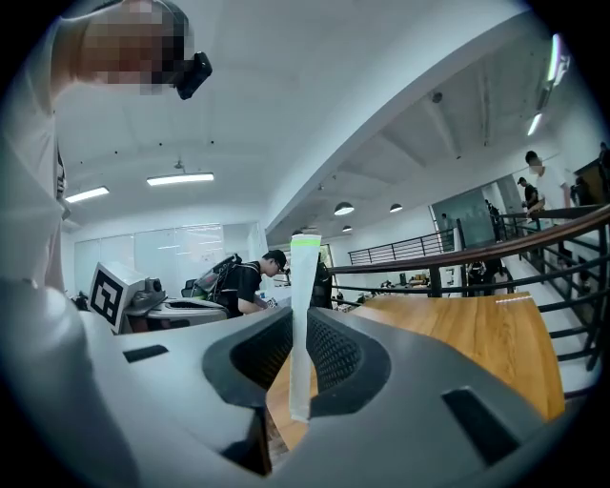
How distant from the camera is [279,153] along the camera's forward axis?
101.39 inches

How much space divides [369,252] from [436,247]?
334.8cm

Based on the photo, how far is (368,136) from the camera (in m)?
1.150

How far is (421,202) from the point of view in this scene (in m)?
5.084

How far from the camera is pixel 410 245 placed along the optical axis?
19.555ft

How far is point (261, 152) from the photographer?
3021 millimetres

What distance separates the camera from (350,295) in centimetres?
768.9

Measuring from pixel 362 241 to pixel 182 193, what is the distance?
8347 millimetres

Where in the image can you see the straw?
(301,328)

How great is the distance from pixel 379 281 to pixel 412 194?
6.256 metres

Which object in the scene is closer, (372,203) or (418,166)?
(418,166)

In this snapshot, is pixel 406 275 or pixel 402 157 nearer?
pixel 402 157

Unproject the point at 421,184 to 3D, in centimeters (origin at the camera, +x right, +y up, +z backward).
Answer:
(500.3, 244.6, -488.9)

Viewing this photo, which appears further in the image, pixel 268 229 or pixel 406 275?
pixel 406 275

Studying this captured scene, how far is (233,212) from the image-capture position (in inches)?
138.12

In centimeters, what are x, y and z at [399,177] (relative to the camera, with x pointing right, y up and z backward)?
(411.9, 276.1, -523.7)

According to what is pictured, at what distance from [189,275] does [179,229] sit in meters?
1.153

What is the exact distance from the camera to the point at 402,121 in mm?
2452
